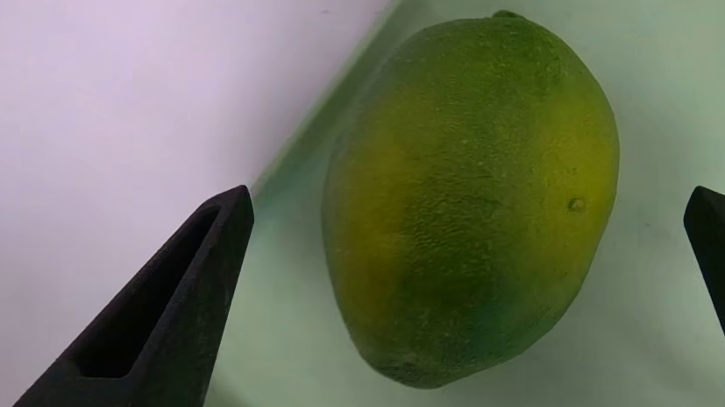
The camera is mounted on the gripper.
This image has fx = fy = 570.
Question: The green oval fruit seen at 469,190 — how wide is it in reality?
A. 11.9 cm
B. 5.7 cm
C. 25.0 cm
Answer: B.

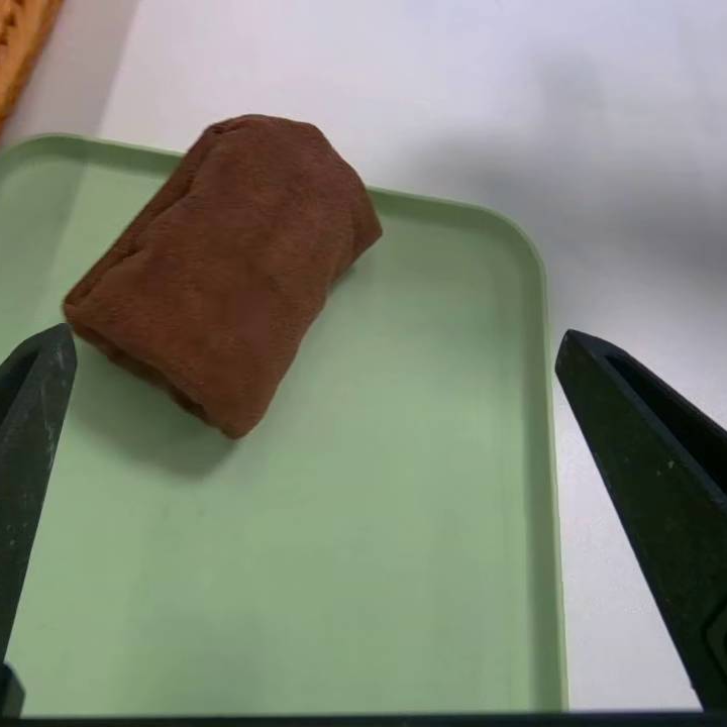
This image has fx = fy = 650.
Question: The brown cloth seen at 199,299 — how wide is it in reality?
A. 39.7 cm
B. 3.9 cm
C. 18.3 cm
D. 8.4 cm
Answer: D.

